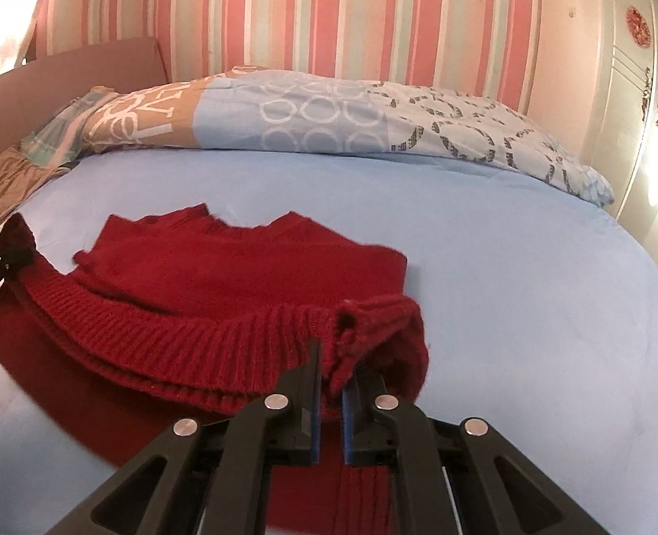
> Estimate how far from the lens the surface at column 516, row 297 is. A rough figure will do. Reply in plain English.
The camera is 306mm from the surface at column 516, row 297.
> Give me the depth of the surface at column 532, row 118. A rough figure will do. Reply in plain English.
Approximately 1135mm.
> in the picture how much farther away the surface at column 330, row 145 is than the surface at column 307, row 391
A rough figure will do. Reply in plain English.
Just about 553mm.
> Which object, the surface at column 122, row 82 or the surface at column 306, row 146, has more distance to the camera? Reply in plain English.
The farther one is the surface at column 122, row 82.
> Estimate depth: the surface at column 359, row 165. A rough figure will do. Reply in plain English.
Maybe 592mm.
